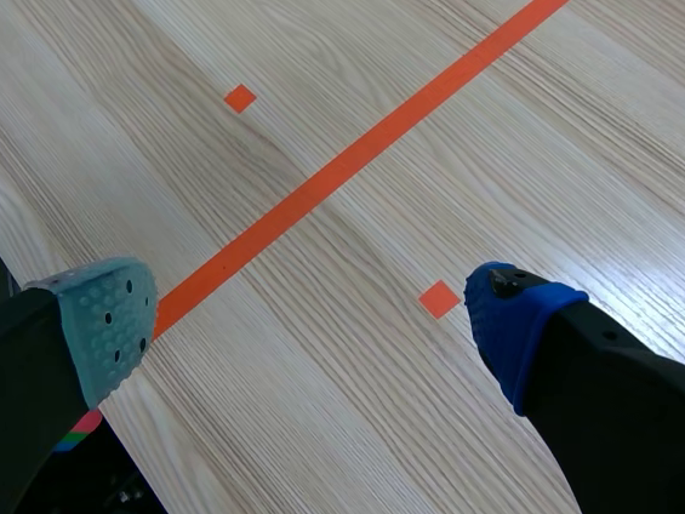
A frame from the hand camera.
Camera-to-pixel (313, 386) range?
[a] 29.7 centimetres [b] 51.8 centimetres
a
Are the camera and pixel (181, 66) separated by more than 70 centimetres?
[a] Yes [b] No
b
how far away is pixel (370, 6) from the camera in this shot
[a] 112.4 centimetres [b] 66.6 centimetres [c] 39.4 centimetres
c
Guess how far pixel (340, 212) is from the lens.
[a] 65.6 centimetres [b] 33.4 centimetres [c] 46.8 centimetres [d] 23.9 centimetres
b
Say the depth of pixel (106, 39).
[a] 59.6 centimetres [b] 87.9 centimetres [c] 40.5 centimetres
c
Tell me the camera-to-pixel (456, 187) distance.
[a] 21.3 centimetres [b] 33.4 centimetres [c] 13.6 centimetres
b
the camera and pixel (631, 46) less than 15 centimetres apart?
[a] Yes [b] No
b
